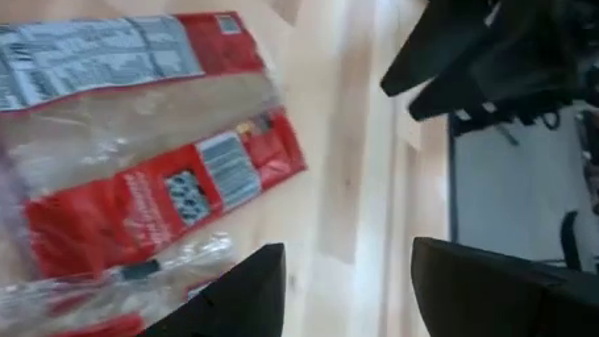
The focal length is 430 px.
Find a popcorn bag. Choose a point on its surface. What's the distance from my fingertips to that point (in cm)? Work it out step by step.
Where the fingertips would meet: pixel (347, 260), depth: about 11.0 cm
Popcorn bag: pixel (115, 115), depth: about 18.5 cm
Ahead = object depth - fingertip depth = 18.5 - 11.0 = 7.5 cm
Right of the fingertips: about -9.4 cm
Down from the fingertips: about -5.0 cm
Total distance = sqrt(ahead^2 + right^2 + down^2) = sqrt(7.5^2 + (-9.4)^2 + (-5.0)^2) = 13.0 cm
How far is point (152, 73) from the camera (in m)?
0.204
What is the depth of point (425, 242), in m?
0.096
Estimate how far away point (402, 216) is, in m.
0.379
